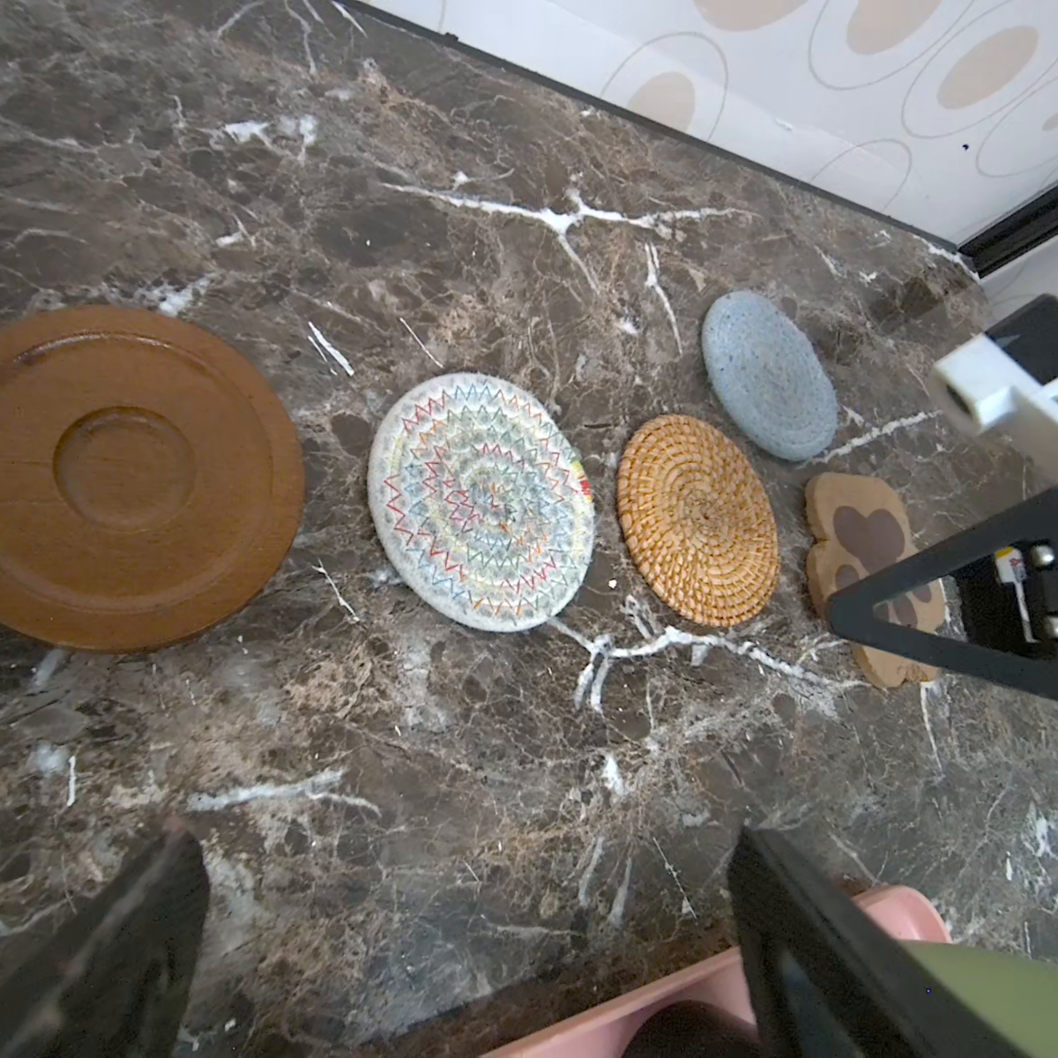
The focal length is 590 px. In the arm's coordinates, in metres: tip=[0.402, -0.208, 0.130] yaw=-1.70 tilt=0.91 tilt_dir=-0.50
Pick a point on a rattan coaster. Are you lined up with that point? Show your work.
Rattan coaster: at (698, 521)
Where the gripper would land if lowered vertically: (309, 823)
Error right in the picture ≈ 0.182 m
Error up in the picture ≈ 0.126 m
Picture right, in the arm's axes = (cos(yaw), sin(yaw)) = (cos(-1.70), sin(-1.70)) = (-0.129, -0.992)
Picture up, in the arm's axes = (-sin(yaw), cos(yaw)) = (0.992, -0.129)
Move = error right × picture right + error up × picture up = 0.182 × (-0.129, -0.992) + 0.126 × (0.992, -0.129) = (0.102, -0.197) m
New position = tip + move = (0.402, -0.208) + (0.102, -0.197) = (0.504, -0.405) m
Length of the move = √(0.102² + (-0.197)²) = 0.222 m
Lined up (within 0.02 m)? 0.222 ≥ 0.02, so no
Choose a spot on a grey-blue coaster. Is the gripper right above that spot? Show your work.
Grey-blue coaster: at (769, 376)
Where the gripper would land if lowered vertically: (309, 823)
Error right in the picture ≈ 0.253 m
Error up in the picture ≈ 0.224 m
Picture right, in the arm's axes = (cos(yaw), sin(yaw)) = (cos(-1.70), sin(-1.70)) = (-0.129, -0.992)
Picture up, in the arm's axes = (-sin(yaw), cos(yaw)) = (0.992, -0.129)
Move = error right × picture right + error up × picture up = 0.253 × (-0.129, -0.992) + 0.224 × (0.992, -0.129) = (0.190, -0.280) m
New position = tip + move = (0.402, -0.208) + (0.190, -0.280) = (0.592, -0.488) m
Length of the move = √(0.190² + (-0.280)²) = 0.338 m
Lined up (within 0.02 m)? 0.338 ≥ 0.02, so no
